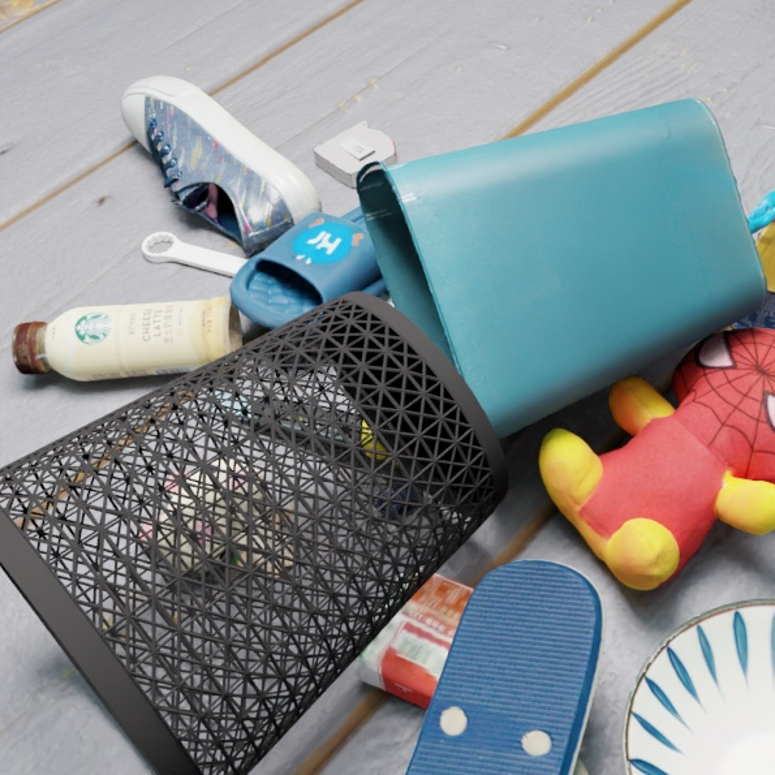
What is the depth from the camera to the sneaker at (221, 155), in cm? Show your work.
Edges: (123, 93), (290, 227)
Real size parallel to the image plane ≈ 18.4 cm
Apparent size = √((290 - 123)² + (227 - 93)²) = 214 px
Focal length ≈ 1200 px
Distance from the camera = focal length · real size / apparent size = 1200 · 18.4 / 214 = 103.2 cm
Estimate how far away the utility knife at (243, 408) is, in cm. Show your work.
Edges: (214, 392), (388, 451)
Real size parallel to the image plane ≈ 13.3 cm
Apparent size = √((388 - 214)² + (451 - 392)²) = 184 px
Distance from the camera = focal length · real size / apparent size = 1200 · 13.3 / 184 = 86.7 cm
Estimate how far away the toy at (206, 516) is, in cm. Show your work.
Edges: (138, 522), (292, 523)
Real size parallel to the image plane ≈ 10.3 cm
Apparent size = √((292 - 138)² + (523 - 522)²) = 154 px
Distance from the camera = focal length · real size / apparent size = 1200 · 10.3 / 154 = 80.3 cm
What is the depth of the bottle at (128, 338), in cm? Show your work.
Edges: (13, 349), (242, 332)
Real size parallel to the image plane ≈ 17.4 cm
Apparent size = √((242 - 13)² + (349 - 332)²) = 230 px
Distance from the camera = focal length · real size / apparent size = 1200 · 17.4 / 230 = 90.8 cm
